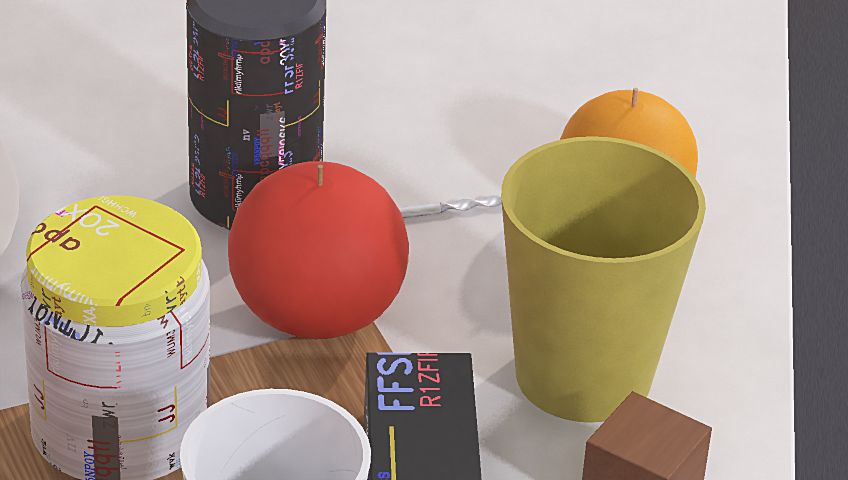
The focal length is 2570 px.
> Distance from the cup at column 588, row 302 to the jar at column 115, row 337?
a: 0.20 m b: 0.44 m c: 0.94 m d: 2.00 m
a
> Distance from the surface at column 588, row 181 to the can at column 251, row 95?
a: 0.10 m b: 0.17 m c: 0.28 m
b
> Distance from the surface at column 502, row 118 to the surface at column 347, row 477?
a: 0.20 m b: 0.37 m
b
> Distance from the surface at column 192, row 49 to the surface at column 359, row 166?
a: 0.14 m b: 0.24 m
a
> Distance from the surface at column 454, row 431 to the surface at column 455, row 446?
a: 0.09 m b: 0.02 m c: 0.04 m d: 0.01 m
d
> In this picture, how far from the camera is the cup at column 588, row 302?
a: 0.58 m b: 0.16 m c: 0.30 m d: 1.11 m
d
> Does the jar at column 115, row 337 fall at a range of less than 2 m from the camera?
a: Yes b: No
a
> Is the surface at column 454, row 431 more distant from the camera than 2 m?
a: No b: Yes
a
